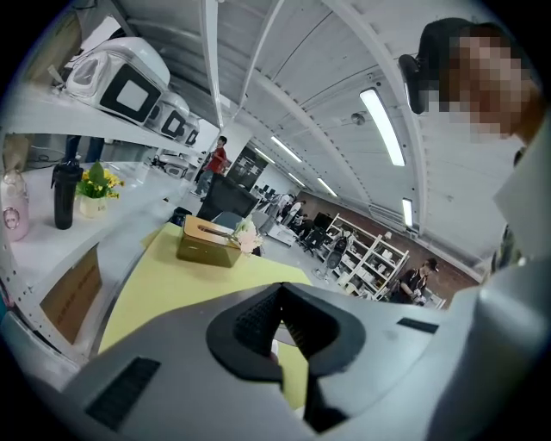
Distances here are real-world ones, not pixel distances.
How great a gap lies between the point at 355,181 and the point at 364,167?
0.734m

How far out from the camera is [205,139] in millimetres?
4255

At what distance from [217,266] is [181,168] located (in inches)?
57.87

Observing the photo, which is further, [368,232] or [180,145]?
[368,232]

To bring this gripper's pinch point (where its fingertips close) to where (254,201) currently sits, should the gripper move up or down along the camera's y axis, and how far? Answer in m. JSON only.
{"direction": "up", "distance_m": 0.218}

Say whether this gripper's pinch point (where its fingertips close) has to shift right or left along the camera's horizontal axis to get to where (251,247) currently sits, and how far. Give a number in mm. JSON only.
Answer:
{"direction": "left", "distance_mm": 94}

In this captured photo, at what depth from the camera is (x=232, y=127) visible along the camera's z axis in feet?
14.095

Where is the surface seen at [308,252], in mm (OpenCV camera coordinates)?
(1167, 1303, 4799)

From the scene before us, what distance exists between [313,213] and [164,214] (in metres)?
4.647

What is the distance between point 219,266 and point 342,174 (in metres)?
4.275

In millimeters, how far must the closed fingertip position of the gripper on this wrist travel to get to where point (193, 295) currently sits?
308

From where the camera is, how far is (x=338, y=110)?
1738mm

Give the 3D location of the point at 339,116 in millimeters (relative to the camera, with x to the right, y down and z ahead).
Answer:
(1107, -1841, 1853)

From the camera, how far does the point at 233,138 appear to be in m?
4.478

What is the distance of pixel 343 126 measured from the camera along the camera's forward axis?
2021 millimetres

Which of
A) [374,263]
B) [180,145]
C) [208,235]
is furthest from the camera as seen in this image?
[374,263]

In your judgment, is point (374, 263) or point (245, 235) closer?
point (245, 235)

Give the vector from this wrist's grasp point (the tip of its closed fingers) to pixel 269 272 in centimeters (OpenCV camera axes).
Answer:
(-5.1, 20.5, 48.4)

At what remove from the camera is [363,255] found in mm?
3790

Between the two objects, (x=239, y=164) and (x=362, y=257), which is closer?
(x=362, y=257)

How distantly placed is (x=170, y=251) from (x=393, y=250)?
4.827 meters

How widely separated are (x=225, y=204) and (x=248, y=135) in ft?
15.253

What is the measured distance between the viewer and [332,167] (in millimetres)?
3747

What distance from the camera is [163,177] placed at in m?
1.043

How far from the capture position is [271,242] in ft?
11.652

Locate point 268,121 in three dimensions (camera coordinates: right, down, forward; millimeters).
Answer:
(-312, -3085, 3522)

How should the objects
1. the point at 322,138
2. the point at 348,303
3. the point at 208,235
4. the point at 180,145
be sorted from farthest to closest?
1. the point at 322,138
2. the point at 180,145
3. the point at 208,235
4. the point at 348,303
